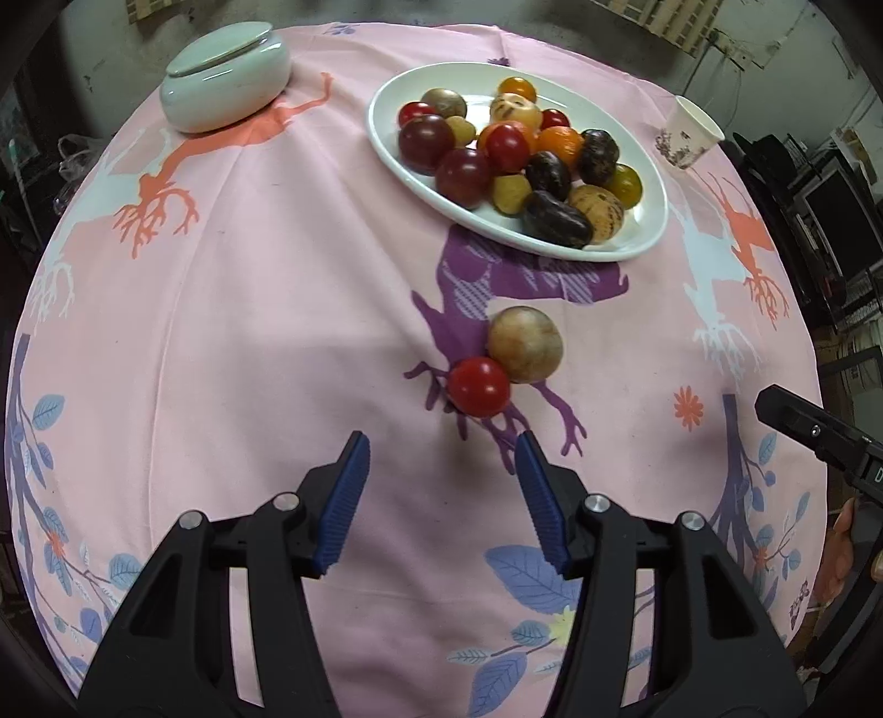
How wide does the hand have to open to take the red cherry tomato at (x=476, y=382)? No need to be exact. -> 3 cm.
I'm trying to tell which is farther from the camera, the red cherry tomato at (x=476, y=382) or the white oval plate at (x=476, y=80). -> The white oval plate.
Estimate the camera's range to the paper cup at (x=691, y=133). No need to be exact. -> 24 cm.
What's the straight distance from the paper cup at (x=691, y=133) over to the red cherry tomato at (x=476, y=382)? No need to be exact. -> 37 cm.
